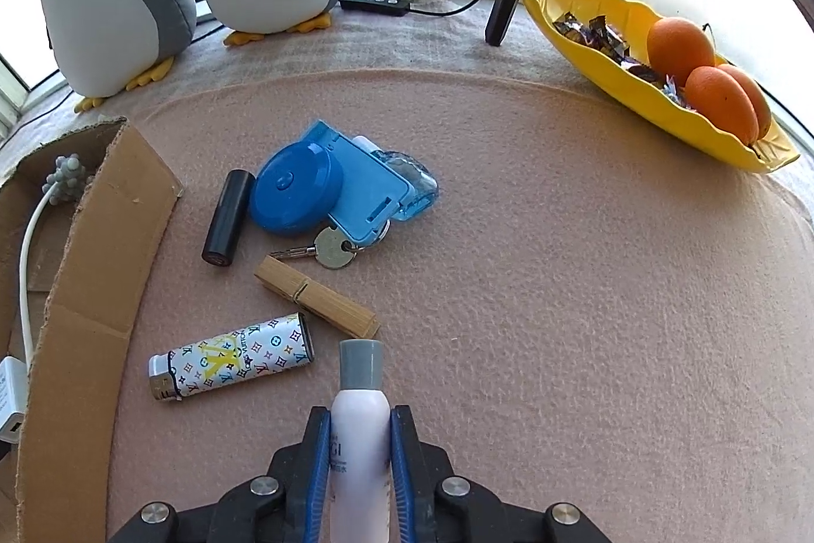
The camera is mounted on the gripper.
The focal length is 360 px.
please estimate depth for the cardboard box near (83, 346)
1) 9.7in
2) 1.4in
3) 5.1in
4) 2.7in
3
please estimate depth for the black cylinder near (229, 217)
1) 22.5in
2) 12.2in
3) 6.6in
3
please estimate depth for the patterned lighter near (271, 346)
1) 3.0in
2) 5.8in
2
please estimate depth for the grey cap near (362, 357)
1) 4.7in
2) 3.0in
1
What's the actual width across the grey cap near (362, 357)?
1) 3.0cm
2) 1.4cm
2
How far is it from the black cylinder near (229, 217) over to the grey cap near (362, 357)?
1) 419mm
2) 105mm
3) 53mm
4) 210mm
2
